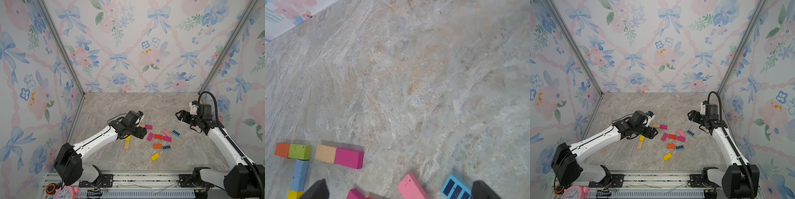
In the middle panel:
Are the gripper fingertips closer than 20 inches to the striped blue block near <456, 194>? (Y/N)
Y
